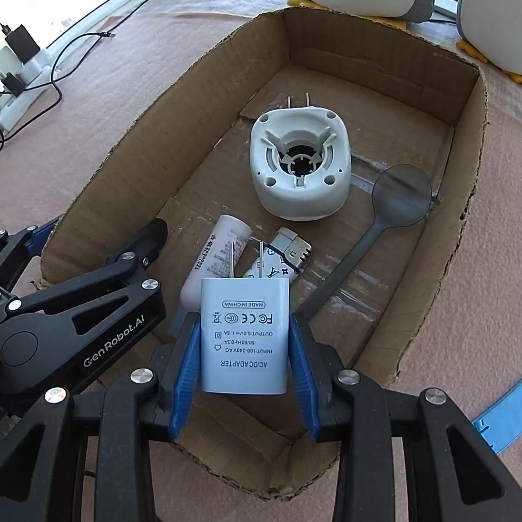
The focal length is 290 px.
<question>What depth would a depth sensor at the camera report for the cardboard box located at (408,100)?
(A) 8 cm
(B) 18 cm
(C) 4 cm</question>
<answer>(B)</answer>
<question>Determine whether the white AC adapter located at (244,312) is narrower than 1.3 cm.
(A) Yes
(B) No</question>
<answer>(B)</answer>
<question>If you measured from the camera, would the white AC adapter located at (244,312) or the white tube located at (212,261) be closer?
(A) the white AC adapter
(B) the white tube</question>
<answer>(A)</answer>
